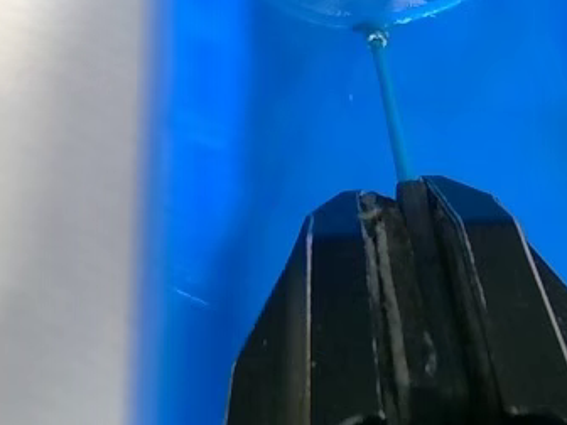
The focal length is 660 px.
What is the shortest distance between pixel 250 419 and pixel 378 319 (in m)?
0.015

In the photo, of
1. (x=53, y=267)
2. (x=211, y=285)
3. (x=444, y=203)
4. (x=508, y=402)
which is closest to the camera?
(x=508, y=402)

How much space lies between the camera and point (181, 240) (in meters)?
0.113

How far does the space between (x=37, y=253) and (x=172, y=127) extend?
5.8cm

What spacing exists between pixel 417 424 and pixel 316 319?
0.043 ft

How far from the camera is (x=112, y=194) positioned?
164mm

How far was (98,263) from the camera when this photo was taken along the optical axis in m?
0.160

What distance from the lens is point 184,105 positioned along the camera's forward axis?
0.120m

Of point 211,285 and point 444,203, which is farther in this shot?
point 211,285

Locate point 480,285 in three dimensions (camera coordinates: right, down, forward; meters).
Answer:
(0.019, 0.007, 0.064)

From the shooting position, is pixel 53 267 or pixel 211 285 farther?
pixel 53 267

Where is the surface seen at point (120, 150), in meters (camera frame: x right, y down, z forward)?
(-0.040, -0.015, 0.167)

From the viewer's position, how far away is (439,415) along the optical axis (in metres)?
0.061

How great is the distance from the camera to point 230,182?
4.78 inches

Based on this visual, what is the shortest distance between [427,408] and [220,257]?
2.43 inches

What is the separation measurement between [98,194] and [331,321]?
0.370ft

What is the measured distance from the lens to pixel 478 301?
63 millimetres

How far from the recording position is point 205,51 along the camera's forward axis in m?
0.126

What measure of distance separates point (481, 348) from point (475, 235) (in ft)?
0.045

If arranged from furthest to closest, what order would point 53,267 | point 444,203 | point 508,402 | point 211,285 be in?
point 53,267 > point 211,285 > point 444,203 > point 508,402

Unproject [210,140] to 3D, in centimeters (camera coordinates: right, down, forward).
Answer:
(-1.3, -1.3, 12.1)

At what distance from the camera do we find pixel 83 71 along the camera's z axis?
0.170 meters
